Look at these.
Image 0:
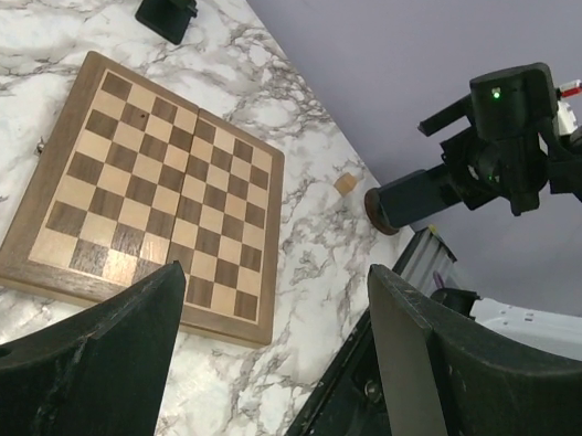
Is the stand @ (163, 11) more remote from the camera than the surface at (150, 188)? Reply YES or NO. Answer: YES.
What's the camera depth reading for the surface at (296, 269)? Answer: 604 mm.
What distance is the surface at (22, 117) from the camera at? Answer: 448 mm.
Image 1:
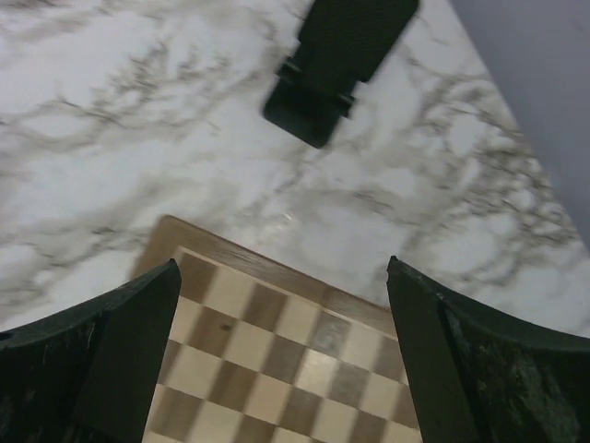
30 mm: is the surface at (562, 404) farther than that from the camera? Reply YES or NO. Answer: YES.
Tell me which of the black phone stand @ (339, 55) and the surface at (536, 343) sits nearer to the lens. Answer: The surface at (536, 343).
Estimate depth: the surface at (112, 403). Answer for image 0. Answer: 90 mm.
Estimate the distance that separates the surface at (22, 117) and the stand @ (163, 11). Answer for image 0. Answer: 279 mm.
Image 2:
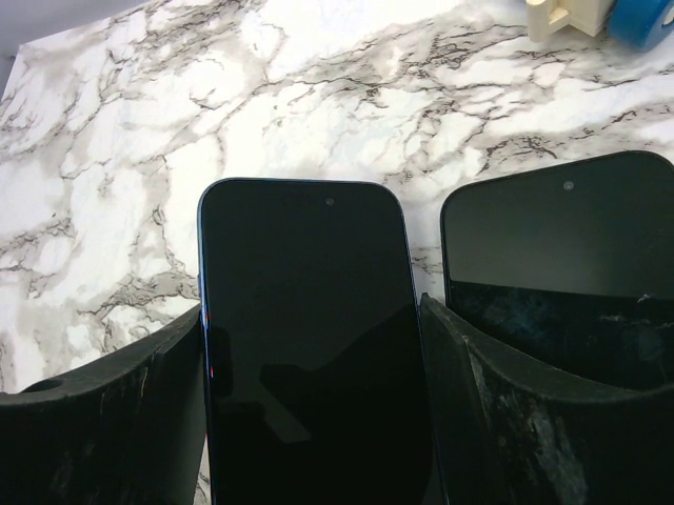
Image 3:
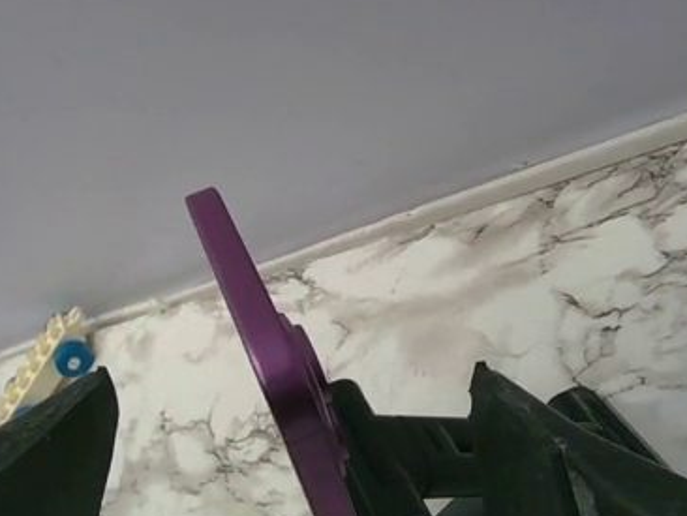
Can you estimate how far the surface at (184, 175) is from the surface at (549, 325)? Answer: 210 mm.
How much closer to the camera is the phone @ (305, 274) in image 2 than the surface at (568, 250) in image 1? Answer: 267 mm.
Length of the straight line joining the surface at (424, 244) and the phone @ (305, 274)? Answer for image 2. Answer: 53 mm.
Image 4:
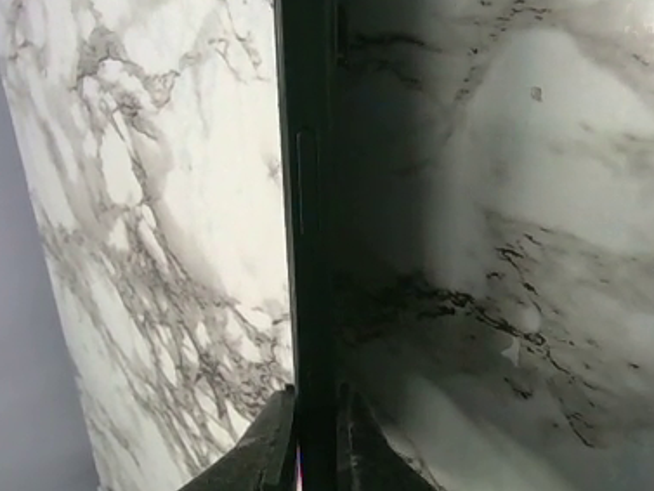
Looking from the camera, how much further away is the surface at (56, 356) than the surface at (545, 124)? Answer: 549 mm.
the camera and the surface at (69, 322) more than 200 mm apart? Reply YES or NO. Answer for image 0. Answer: NO.
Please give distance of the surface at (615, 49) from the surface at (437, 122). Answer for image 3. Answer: 80 mm.
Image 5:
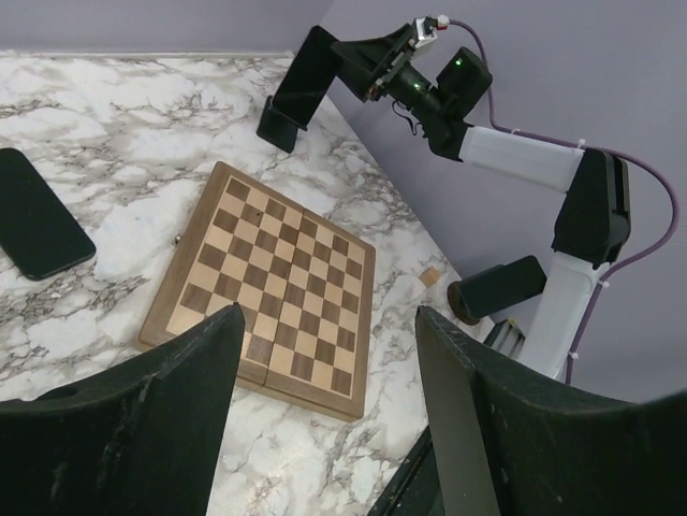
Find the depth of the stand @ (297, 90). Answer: 679 mm.
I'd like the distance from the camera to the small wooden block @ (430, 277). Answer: 789 mm.
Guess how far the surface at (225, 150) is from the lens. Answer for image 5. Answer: 647 mm.
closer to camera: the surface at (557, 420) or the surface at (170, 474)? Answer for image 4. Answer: The surface at (557, 420).
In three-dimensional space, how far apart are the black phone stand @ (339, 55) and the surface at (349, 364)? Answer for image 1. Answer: 241 mm.
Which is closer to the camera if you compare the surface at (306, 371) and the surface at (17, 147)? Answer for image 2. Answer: The surface at (306, 371).
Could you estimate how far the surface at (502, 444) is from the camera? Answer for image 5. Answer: 71 mm.
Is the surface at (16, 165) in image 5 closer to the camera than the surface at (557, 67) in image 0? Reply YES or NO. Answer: YES.
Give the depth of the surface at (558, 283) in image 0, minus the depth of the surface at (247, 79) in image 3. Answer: 468 mm.
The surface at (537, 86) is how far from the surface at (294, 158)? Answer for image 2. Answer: 108 mm.
